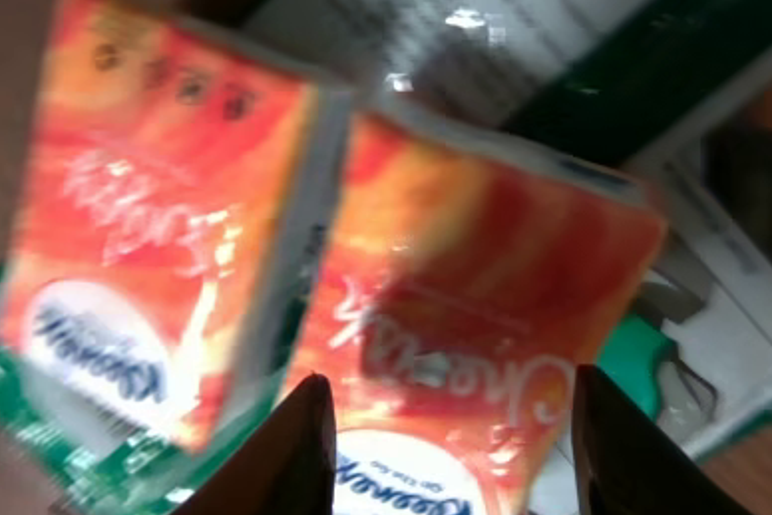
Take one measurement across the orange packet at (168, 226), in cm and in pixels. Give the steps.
Actual size ≈ 5.3 cm
Opposite edges: (27, 182), (300, 268)
Apparent size = √((300 - 27)² + (268 - 182)²) = 286 px
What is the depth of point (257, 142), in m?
0.10
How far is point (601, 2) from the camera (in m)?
0.11
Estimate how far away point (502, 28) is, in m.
0.12
